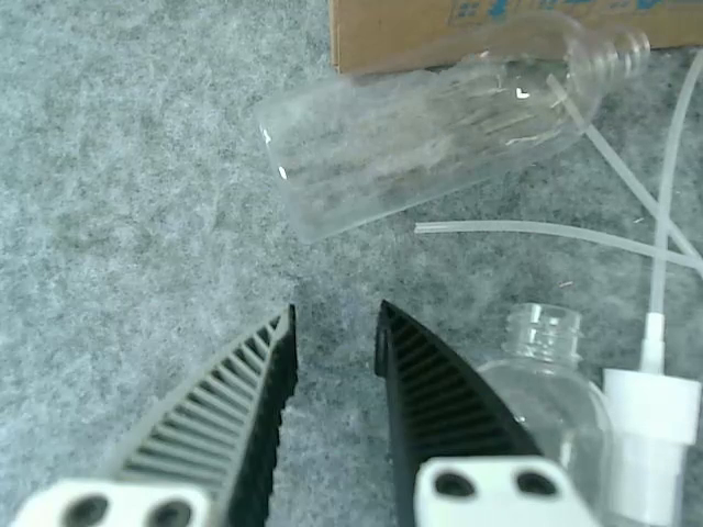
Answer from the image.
straight-line distance the spot at pixel column 475, row 206 to the uncapped bottle near column 549, row 373 (cm) ... 6.2
the spot at pixel column 302, row 116 camera distance (cm) ... 17.2
Euclidean the spot at pixel column 231, row 269–the spot at pixel column 319, row 227 (cm) ... 3.3
nearer item, the spot at pixel column 319, row 227 vs the uncapped bottle near column 549, row 373 ... uncapped bottle near column 549, row 373
